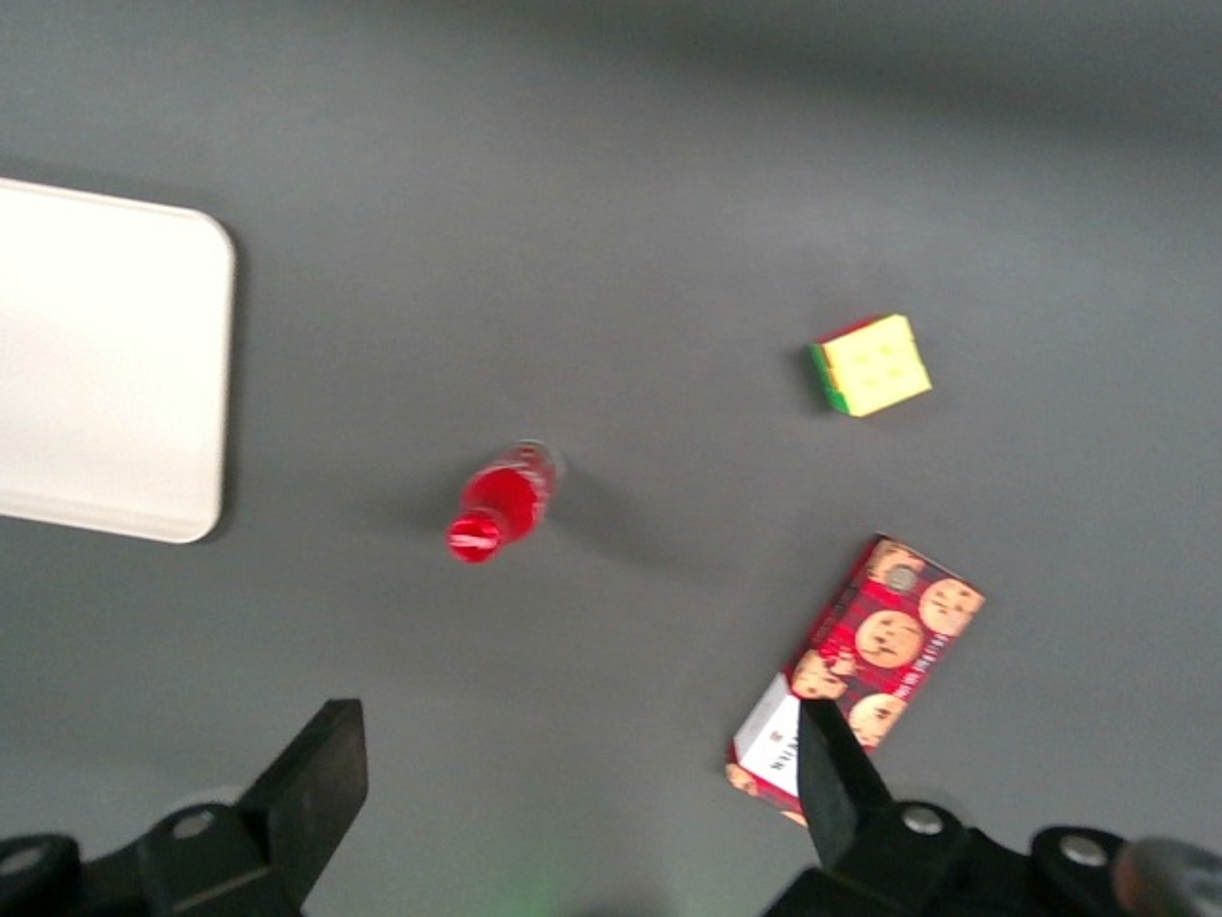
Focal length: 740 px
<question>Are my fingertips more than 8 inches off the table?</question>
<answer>yes</answer>
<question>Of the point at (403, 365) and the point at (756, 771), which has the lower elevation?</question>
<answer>the point at (403, 365)</answer>
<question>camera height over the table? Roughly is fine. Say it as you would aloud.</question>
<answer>twenty-three inches</answer>
